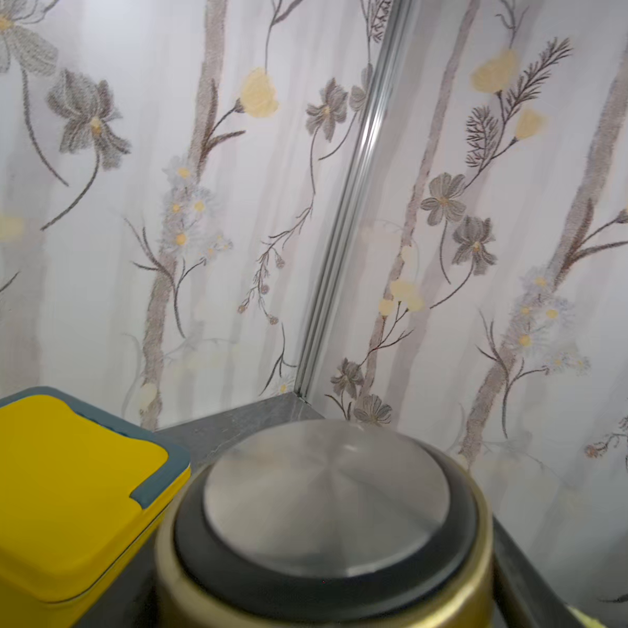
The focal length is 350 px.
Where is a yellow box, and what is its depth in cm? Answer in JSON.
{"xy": [15, 502], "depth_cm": 27.2}
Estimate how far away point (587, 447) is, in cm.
57.9
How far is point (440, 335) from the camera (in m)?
0.71
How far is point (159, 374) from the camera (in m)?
0.61
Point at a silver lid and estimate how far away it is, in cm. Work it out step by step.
Location: (325, 495)
Endpoints: (203, 498), (449, 498)
Size in pixels = 449 - 203 = 246 px
Real size ≈ 5.1 cm
Depth = focal length × real size / size in pixels = 350 × 5.1 / 246 = 7.3 cm
